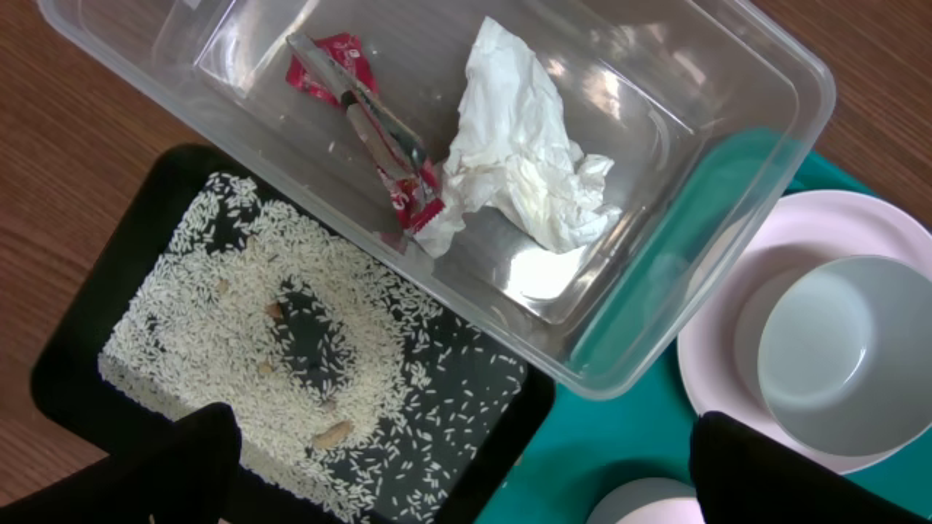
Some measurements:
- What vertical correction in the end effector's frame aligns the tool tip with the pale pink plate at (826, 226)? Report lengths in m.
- down by 0.041 metres
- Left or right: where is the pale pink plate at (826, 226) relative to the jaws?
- right
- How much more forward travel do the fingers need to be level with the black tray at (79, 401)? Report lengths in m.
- 0.168 metres
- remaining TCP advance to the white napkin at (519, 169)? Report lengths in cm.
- 19.0 centimetres
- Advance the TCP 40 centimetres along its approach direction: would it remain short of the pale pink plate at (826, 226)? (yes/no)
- no
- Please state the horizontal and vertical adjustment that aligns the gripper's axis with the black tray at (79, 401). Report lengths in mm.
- left by 259 millimetres / down by 147 millimetres
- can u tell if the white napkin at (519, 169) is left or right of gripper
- right
